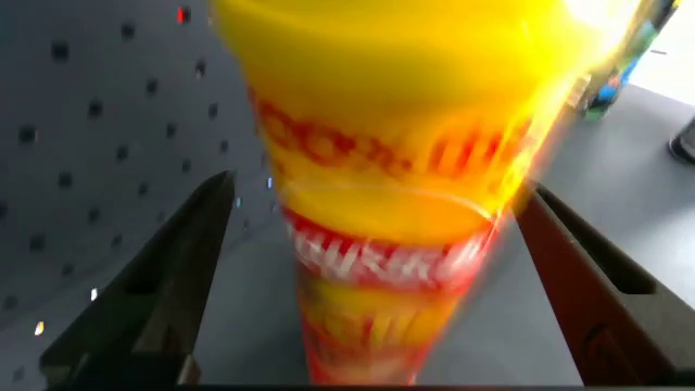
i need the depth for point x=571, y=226 The camera is 0.10 meters from point x=571, y=226.
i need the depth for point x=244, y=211 The camera is 0.26 meters from point x=244, y=211.
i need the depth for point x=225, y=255 The camera is 0.26 meters from point x=225, y=255.
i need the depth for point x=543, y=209 The camera is 0.10 meters from point x=543, y=209.
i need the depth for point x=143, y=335 The camera is 0.07 meters from point x=143, y=335.
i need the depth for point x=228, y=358 The camera is 0.21 meters from point x=228, y=358.
